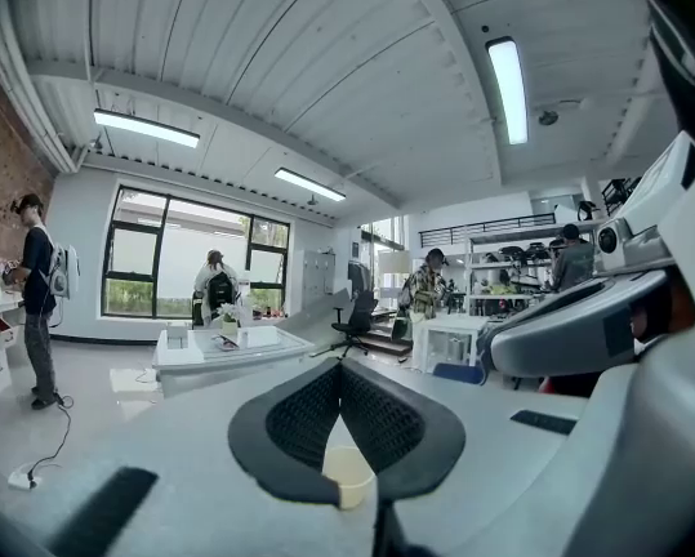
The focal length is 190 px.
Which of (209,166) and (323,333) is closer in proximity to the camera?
(209,166)

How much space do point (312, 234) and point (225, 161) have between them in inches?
103.67

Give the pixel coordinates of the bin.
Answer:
[347, 476]

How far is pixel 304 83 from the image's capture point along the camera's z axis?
1.212 meters

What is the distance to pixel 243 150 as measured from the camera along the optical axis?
2.089 meters

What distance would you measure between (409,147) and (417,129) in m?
0.333

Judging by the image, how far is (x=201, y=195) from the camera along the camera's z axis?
2726 millimetres

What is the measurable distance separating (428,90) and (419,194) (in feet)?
7.300

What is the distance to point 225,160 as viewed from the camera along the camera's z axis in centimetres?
224.8

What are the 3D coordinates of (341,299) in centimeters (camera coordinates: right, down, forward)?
(-14.7, 49.3, 447.9)

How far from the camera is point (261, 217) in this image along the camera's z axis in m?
3.908

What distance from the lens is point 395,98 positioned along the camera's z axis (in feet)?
4.536

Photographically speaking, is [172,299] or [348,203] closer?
[172,299]

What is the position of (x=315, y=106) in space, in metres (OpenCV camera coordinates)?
(-0.306, -1.707, 1.494)

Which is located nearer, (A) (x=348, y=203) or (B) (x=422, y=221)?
(A) (x=348, y=203)

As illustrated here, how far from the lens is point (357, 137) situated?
6.460 feet

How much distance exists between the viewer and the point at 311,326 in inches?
143.56

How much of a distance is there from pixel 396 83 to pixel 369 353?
3560mm
